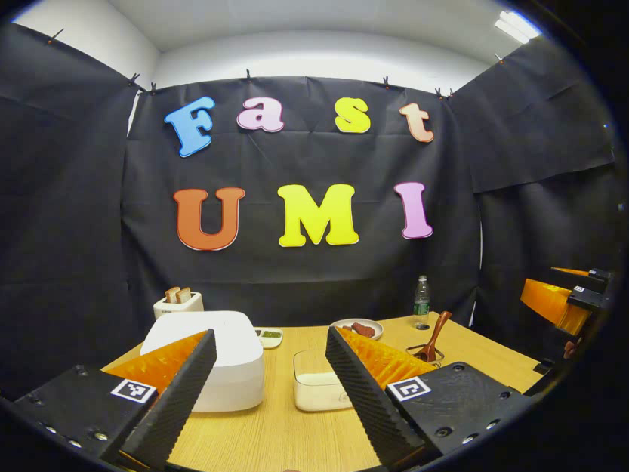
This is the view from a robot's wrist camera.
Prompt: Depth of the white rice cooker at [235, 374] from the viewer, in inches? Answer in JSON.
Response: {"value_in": 12.4}

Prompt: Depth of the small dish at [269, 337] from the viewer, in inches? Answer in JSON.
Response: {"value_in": 28.8}

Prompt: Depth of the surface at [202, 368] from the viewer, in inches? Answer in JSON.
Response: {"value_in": 4.1}

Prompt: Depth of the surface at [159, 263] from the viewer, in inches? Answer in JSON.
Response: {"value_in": 33.4}

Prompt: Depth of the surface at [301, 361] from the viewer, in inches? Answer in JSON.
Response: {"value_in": 22.7}

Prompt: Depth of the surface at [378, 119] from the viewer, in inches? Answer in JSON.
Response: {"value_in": 39.8}

